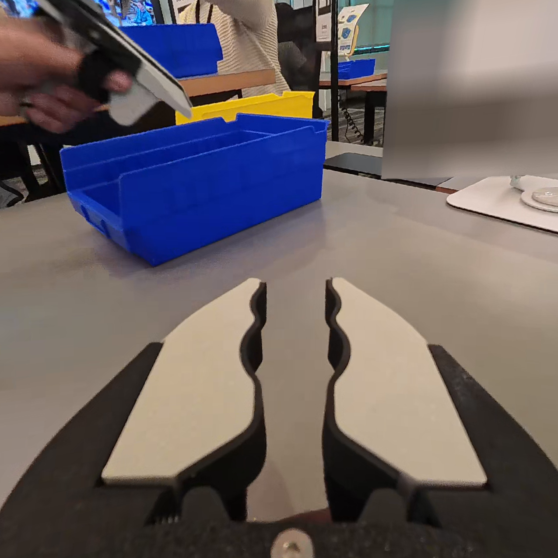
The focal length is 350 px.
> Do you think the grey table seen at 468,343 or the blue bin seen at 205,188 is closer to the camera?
Closer: the grey table
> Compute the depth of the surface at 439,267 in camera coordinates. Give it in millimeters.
Its depth is about 335mm.
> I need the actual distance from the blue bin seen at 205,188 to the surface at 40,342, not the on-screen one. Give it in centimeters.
Around 21.4cm.
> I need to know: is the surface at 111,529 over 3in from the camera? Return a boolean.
false
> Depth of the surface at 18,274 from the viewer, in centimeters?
Roughly 41.9cm from the viewpoint.
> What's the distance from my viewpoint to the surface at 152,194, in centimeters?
Estimated at 36.3cm.
